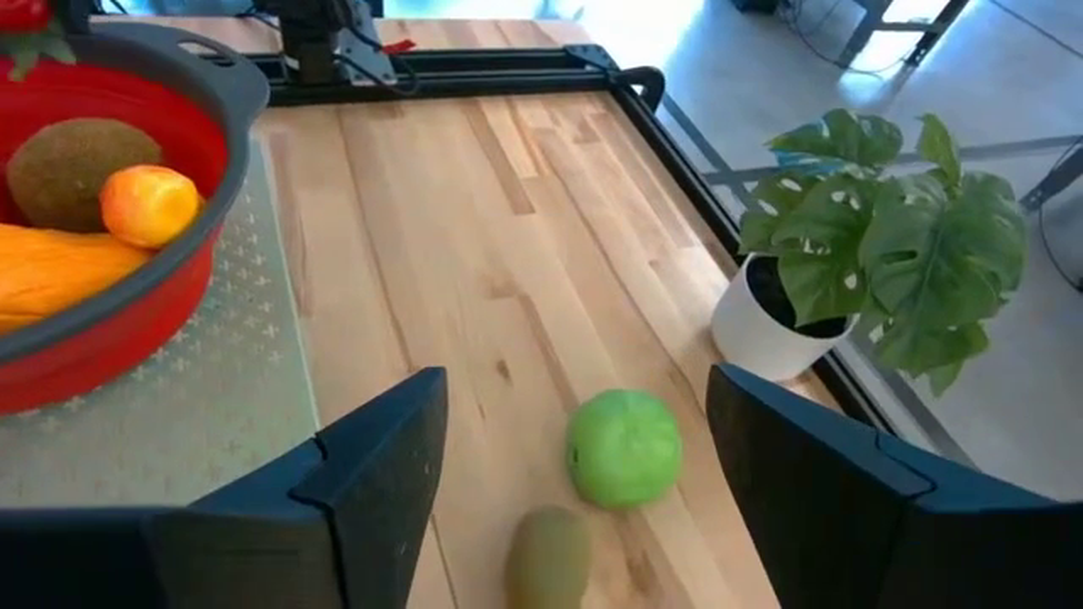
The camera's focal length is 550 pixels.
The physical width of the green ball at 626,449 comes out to 7.4 cm.
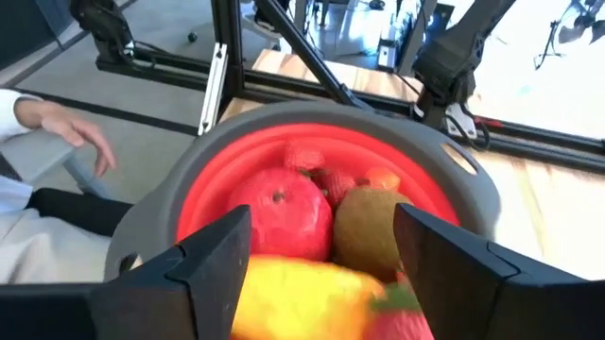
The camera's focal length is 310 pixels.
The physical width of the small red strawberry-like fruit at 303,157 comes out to 3.2 cm.
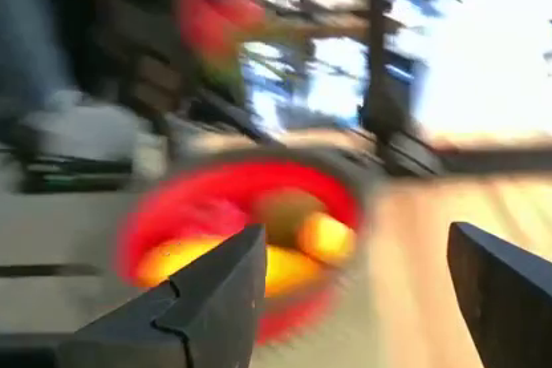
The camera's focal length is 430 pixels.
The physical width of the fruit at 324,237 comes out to 3.9 cm.
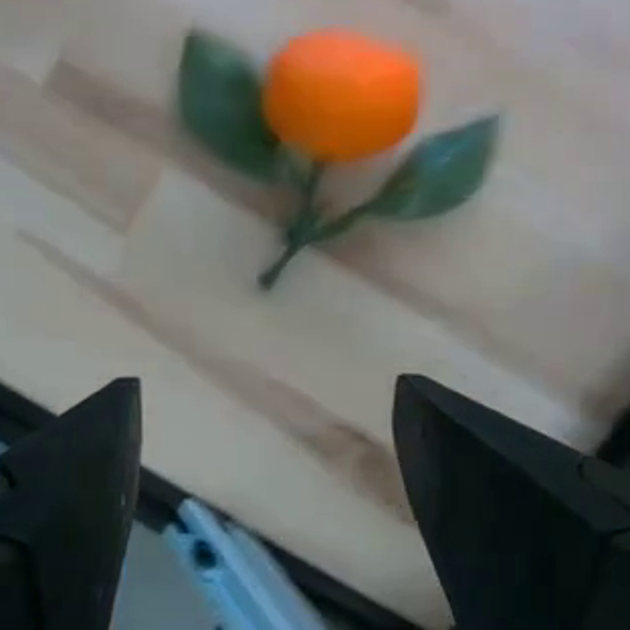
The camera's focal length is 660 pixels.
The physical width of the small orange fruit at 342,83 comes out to 4.1 cm.
